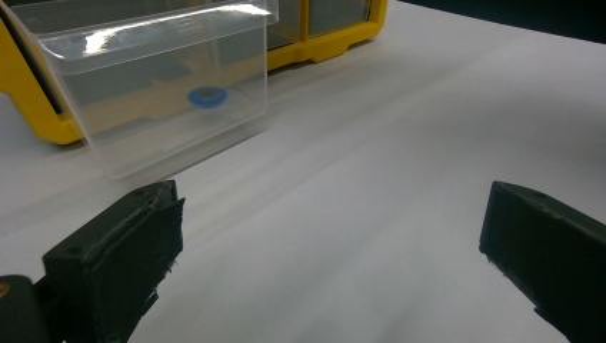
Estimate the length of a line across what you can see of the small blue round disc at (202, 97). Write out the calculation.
True size ≈ 2.6 cm
Edges: (187, 97), (226, 97)
Apparent size = 226 - 187 = 39 px
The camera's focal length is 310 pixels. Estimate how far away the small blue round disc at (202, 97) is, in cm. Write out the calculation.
Depth = focal length · true size / apparent size = 310 · 2.6 / 39 = 20.7 cm
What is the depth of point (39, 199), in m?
0.198
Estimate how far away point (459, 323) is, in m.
0.147
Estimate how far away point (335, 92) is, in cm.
31.3
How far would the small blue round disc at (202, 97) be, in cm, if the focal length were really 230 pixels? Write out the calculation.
Depth = focal length · true size / apparent size = 230 · 2.6 / 39 = 15.3 cm
